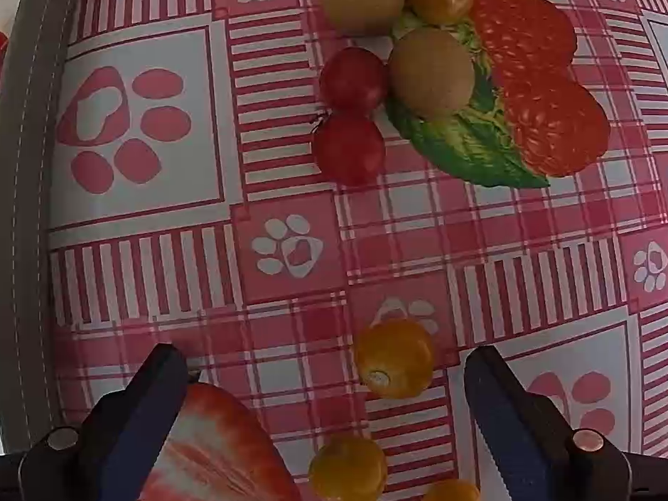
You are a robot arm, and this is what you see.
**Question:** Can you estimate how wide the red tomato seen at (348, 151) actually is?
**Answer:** 1.9 centimeters or so.

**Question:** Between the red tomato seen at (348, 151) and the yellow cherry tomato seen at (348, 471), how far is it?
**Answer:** They're about 8.4 centimeters apart.

